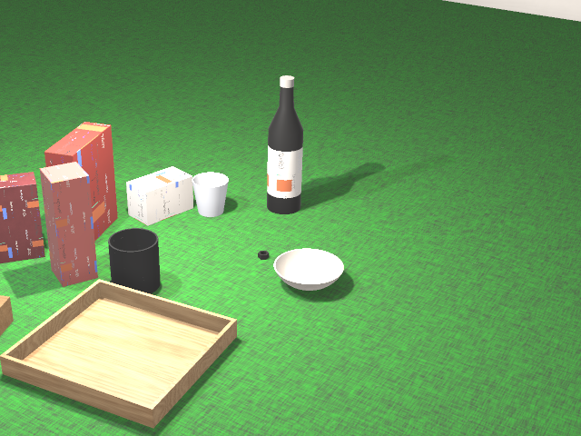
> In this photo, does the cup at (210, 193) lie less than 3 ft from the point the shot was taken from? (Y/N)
N.
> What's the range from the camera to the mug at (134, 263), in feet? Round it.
5 ft.
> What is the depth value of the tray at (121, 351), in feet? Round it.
5 ft.
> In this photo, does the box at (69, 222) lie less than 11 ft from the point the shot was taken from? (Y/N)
Y.
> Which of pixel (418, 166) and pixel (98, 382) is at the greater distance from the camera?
Pixel (418, 166).
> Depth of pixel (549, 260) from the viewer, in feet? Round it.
6 ft.
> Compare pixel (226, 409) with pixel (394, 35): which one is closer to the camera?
Pixel (226, 409).
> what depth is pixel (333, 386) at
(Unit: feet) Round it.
5 ft.
